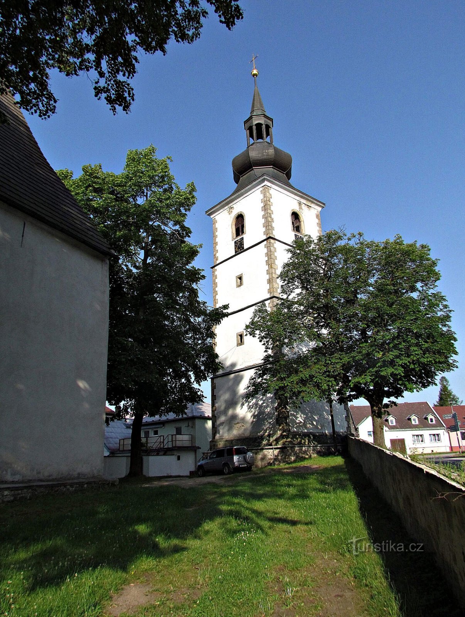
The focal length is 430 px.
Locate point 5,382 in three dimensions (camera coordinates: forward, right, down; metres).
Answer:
(10.19, -5.36, 1.76)

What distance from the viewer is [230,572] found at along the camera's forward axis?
17.1 ft

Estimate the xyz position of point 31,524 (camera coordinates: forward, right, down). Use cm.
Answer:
(682, -318, 342)

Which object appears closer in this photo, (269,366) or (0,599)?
(0,599)

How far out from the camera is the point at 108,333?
16.2 m

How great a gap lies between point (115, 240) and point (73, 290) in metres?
5.28

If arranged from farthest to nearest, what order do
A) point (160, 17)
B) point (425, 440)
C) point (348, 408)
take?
point (425, 440) > point (348, 408) > point (160, 17)

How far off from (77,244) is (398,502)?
11035 mm

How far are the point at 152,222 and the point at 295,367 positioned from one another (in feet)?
29.7

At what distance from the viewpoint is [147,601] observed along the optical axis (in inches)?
176

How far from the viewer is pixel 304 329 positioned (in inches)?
777

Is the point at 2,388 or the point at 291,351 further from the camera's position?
the point at 291,351

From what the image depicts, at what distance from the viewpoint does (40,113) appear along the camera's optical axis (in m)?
8.09

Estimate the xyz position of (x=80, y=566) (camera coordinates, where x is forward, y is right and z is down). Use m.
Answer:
(5.05, -1.78, 3.03)

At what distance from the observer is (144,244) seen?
1875 centimetres

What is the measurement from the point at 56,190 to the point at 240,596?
41.0ft

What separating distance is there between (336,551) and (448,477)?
227cm

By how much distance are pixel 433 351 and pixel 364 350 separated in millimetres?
2672

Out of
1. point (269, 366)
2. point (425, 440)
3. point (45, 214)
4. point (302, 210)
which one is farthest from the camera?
point (425, 440)

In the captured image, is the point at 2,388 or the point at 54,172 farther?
the point at 54,172

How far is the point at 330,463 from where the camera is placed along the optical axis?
1672 cm

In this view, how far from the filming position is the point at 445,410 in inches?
2514

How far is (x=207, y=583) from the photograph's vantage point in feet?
16.3
